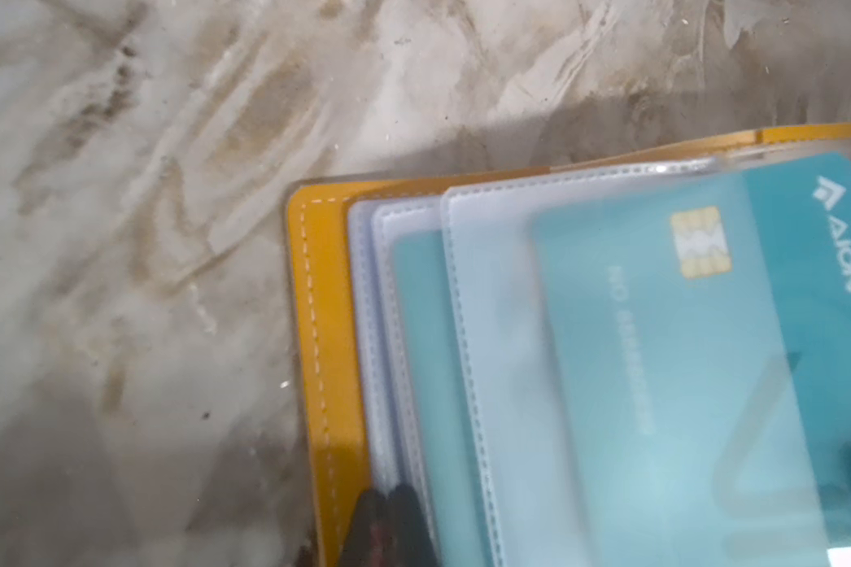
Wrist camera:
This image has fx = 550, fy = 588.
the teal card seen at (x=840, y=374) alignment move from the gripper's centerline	Right: 7.7 centimetres / up: 2.4 centimetres.
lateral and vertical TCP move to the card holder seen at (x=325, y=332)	Left: 1.0 centimetres / up: 2.4 centimetres.
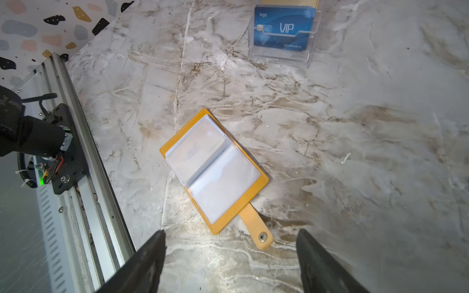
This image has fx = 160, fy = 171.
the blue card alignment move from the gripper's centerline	Right: 8.3 centimetres / up: 12.5 centimetres.
